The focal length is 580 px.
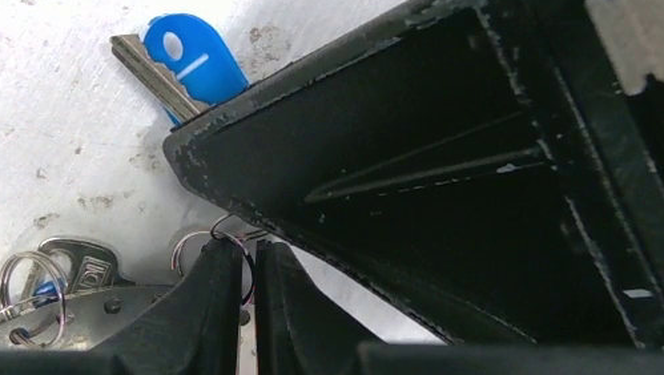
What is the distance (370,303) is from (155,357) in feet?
0.330

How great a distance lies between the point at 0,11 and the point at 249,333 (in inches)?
3.96

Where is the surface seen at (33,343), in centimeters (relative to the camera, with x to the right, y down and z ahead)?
(-7.3, 3.8, 13.3)

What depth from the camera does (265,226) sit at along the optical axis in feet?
0.380

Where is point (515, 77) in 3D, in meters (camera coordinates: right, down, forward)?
(0.021, -0.013, 0.069)

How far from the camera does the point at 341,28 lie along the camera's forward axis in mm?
148

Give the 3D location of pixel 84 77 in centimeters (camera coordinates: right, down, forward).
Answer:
(-5.7, -2.6, 12.8)

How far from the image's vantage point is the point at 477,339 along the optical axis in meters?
0.098

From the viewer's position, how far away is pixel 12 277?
0.429 ft

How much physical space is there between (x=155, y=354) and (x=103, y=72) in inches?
3.14

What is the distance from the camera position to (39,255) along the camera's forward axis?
0.433ft

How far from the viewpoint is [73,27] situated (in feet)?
0.410

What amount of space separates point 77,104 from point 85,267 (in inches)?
1.58

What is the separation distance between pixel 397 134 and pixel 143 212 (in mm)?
76

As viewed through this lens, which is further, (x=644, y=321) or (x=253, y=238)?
(x=253, y=238)

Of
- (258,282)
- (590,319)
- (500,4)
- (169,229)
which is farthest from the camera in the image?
(169,229)

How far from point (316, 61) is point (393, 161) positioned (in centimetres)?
2.0

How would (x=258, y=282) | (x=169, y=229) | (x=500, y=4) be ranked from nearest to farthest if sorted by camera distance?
(x=500, y=4), (x=258, y=282), (x=169, y=229)

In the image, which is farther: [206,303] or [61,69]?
[61,69]

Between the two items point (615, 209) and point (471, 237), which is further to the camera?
point (471, 237)

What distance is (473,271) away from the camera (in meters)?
0.097

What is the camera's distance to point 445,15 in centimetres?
6.9

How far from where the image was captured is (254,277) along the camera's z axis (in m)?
0.128
